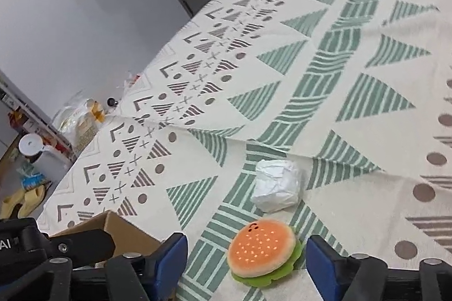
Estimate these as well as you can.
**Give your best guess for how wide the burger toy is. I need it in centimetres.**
~5.8 cm

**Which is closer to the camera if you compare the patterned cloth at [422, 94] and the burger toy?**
the burger toy

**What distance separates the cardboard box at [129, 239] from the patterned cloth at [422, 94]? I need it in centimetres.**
~30.4 cm

